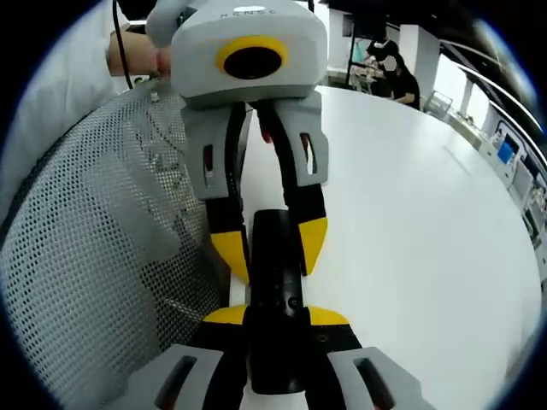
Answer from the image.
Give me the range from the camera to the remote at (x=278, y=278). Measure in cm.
About 12.3 centimeters

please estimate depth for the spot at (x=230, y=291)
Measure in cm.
About 13.5 centimeters

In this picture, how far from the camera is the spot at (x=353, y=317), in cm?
About 11.9 centimeters

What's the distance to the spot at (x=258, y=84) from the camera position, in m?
About 0.070 meters

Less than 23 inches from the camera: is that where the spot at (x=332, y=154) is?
Yes

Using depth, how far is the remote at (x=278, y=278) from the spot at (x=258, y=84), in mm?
About 120 millimeters

